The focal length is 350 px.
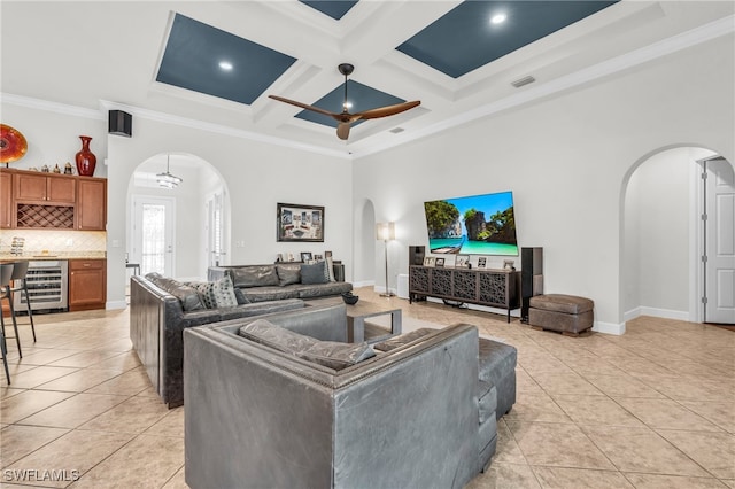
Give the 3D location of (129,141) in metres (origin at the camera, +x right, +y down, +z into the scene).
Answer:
(-4.11, -1.77, 6.00)

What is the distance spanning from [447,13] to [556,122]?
2.45m

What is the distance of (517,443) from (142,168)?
10.1 metres

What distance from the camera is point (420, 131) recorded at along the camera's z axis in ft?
22.7

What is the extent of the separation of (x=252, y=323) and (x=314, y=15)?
3.48 metres

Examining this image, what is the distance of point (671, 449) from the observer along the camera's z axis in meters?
2.06

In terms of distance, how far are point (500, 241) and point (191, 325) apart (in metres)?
4.67

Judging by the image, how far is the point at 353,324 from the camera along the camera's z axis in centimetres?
330

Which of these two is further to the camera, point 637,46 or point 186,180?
point 186,180

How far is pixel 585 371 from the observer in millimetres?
3246

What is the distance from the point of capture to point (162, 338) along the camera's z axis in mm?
2518

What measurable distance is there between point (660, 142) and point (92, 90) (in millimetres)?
7885

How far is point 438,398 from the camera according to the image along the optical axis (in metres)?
1.35

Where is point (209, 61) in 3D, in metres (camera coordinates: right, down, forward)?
(-2.13, -2.47, 4.70)

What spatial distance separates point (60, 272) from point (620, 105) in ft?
27.9

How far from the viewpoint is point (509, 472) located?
6.04ft

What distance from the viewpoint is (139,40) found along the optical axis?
404 cm

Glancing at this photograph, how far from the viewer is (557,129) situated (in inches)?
198

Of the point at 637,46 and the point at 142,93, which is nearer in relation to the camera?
the point at 637,46

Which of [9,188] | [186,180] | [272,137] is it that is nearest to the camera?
[9,188]

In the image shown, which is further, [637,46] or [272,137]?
[272,137]

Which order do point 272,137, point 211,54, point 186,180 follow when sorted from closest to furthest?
point 211,54
point 272,137
point 186,180

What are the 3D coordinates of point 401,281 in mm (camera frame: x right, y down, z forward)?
(724, 798, 7441)
